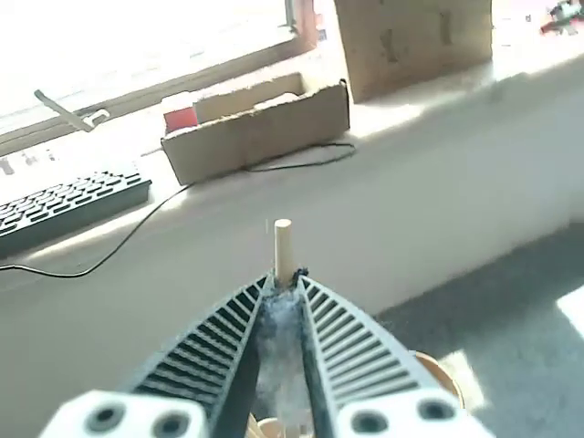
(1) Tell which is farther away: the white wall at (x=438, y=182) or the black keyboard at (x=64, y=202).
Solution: the white wall
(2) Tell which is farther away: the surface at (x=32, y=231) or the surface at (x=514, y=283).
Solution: the surface at (x=514, y=283)
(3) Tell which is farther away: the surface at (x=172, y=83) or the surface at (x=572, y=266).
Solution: the surface at (x=172, y=83)
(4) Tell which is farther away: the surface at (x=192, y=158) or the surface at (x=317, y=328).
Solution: the surface at (x=192, y=158)
